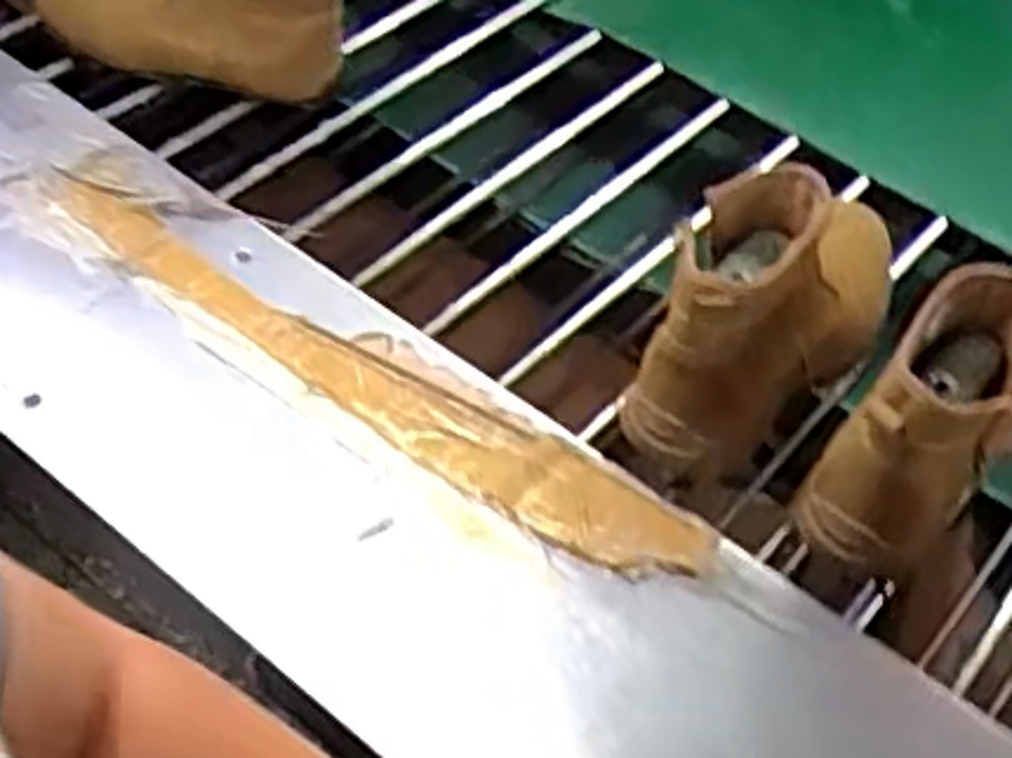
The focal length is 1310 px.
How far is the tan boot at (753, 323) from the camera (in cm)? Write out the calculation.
Opposite edges: (803, 164), (693, 485)
Physical size ≈ 22.1 cm
Size in pixels = √((803 - 693)² + (485 - 164)²) = 339 px
Depth = focal length × physical size / size in pixels = 1310 × 22.1 / 339 = 85.4 cm
